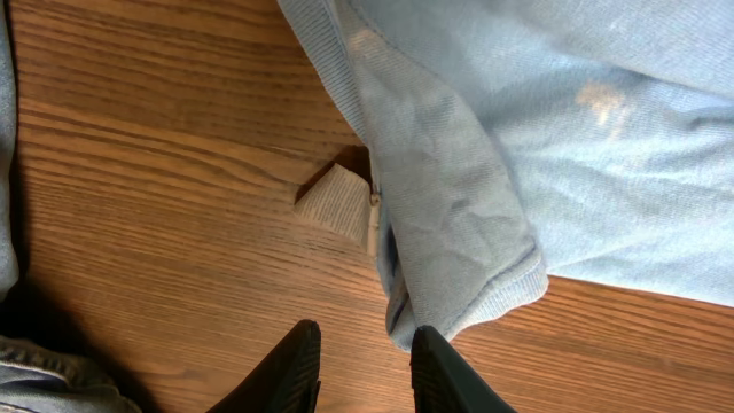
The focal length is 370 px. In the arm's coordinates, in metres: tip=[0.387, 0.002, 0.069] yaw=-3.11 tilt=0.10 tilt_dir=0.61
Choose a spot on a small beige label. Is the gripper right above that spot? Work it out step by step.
Small beige label: at (335, 204)
Going straight down, the gripper lands at: (379, 210)
Gap right in the image ≈ -0.018 m
Gap up in the image ≈ -0.001 m
Image right, in the arm's axes = (cos(yaw), sin(yaw)) = (cos(-3.11), sin(-3.11)) = (-1.000, -0.032)
Image up, in the arm's axes = (-sin(yaw), cos(yaw)) = (0.032, -1.000)
Move = gap right × image right + gap up × image up = -0.018 × (-1.000, -0.032) + (-0.001) × (0.032, -1.000) = (0.018, 0.002) m
New position = tip + move = (0.387, 0.002) + (0.018, 0.002) = (0.405, 0.004) m
Distance to move = √(0.018² + 0.002²) = 0.018 m
Lined up (within 0.02 m)? 0.018 < 0.02, so yes
